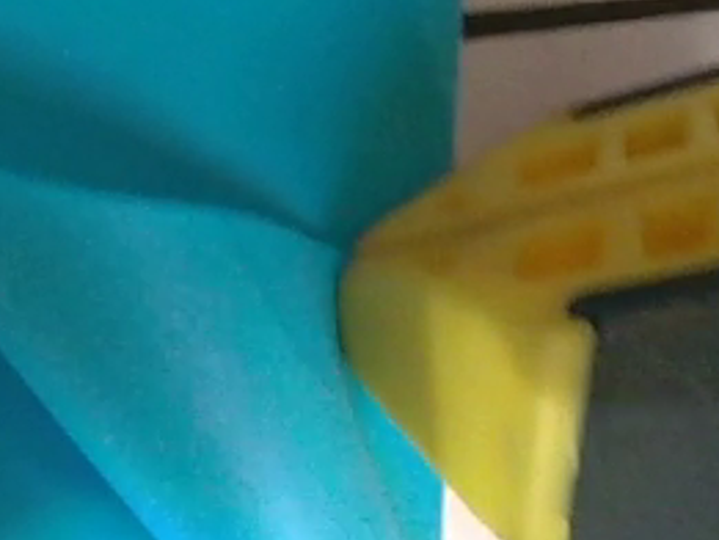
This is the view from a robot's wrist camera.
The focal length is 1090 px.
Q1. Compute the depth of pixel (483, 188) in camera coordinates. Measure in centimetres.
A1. About 13.4 centimetres from the camera.

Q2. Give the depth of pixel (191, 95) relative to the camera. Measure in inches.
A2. 4.7 inches.

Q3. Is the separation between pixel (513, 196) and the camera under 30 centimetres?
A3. Yes.

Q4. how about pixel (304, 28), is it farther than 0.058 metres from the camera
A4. Yes.

